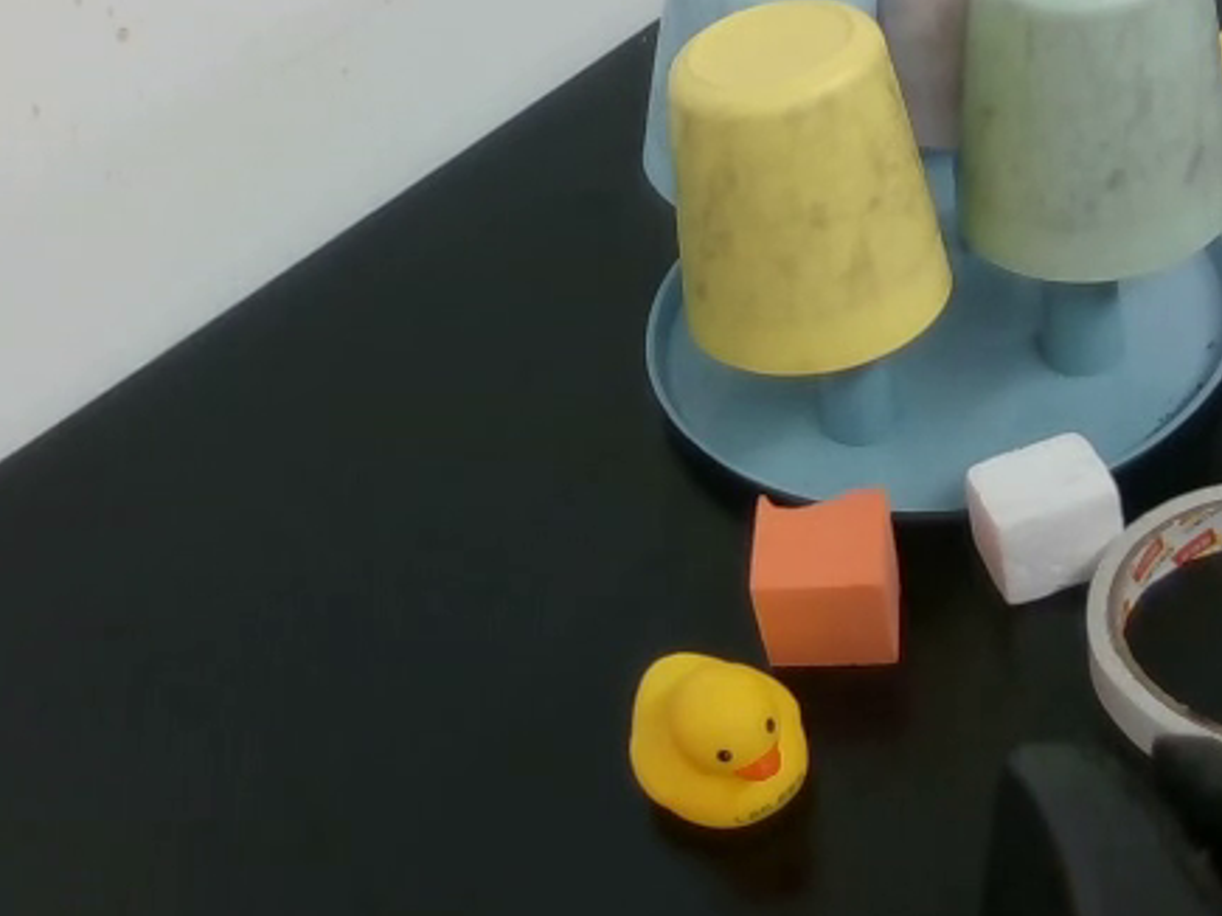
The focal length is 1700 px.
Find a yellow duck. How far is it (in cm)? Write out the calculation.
Pixel: (717, 726)
Edges: (630, 741), (804, 741)
Apparent size = 804 - 630 = 174 px
Actual size ≈ 4.8 cm
Distance from the camera = focal length · actual size / apparent size = 1700 · 4.8 / 174 = 46.9 cm
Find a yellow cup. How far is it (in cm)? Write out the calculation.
Pixel: (816, 268)
Edges: (747, 10), (837, 369)
Apparent size = √((837 - 747)² + (369 - 10)²) = 370 px
Actual size ≈ 10.8 cm
Distance from the camera = focal length · actual size / apparent size = 1700 · 10.8 / 370 = 49.6 cm
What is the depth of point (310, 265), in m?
0.743
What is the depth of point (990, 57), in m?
0.497
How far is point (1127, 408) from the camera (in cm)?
55.9
